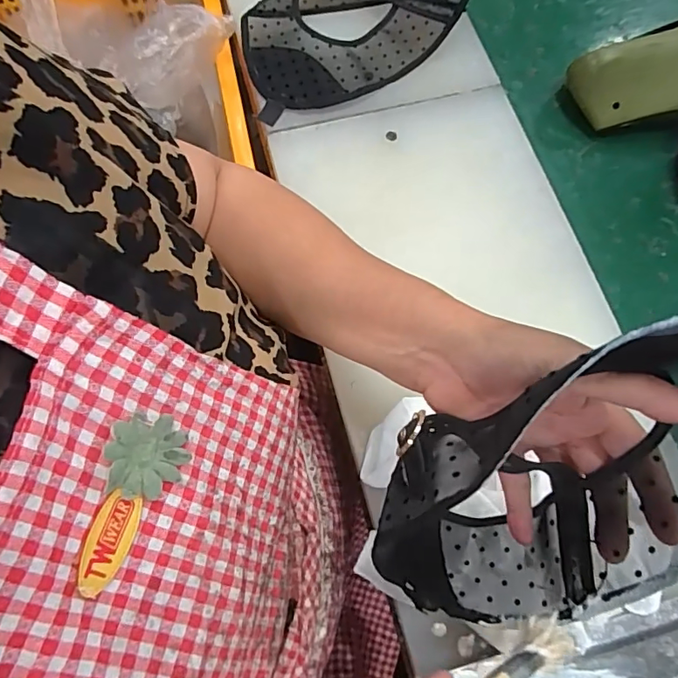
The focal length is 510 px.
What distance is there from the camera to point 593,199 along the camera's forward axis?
0.536m

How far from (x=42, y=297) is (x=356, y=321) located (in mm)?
165

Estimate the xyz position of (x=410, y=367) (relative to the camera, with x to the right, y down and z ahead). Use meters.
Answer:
(0.040, 0.016, 0.289)

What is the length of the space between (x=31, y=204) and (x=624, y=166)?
568mm

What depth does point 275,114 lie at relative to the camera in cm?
49.7

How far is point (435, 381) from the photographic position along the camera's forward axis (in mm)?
280

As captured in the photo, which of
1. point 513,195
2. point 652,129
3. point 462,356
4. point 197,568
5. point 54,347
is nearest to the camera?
point 54,347

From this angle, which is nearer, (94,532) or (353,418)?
(94,532)

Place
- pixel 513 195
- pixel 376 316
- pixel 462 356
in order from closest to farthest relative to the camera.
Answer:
1. pixel 462 356
2. pixel 376 316
3. pixel 513 195

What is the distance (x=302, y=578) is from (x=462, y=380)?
0.190m

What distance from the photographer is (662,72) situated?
0.532 meters

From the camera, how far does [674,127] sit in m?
0.563

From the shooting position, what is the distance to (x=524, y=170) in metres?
0.482

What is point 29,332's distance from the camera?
0.184 metres

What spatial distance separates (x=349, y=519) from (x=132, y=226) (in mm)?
355

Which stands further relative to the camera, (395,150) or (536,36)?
(536,36)

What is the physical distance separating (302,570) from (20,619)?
205 millimetres

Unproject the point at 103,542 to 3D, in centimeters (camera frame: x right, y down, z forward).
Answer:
(-9.6, 8.2, 20.6)

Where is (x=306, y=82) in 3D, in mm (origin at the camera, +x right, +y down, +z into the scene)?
(-33, -256, 500)

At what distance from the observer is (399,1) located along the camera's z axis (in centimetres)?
53.3

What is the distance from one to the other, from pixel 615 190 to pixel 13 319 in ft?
1.837

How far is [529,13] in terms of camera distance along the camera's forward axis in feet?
2.052

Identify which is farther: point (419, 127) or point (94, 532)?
point (419, 127)
